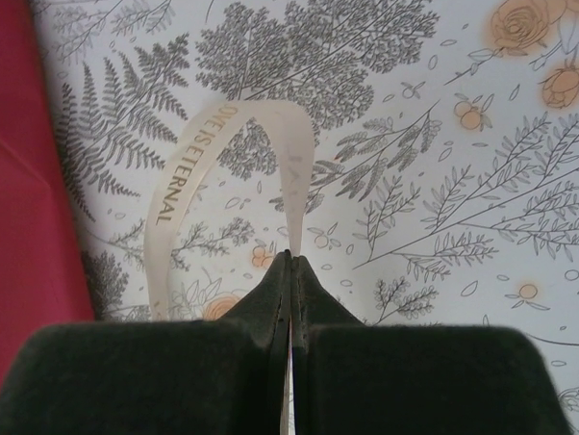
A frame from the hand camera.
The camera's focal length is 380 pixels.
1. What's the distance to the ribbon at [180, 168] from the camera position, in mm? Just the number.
250
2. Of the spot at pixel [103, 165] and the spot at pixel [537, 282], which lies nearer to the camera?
spot at pixel [537, 282]
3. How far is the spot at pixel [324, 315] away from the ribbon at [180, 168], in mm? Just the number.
190
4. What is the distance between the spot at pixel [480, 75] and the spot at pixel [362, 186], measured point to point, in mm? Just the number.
85
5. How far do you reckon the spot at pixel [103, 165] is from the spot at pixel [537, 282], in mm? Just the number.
283
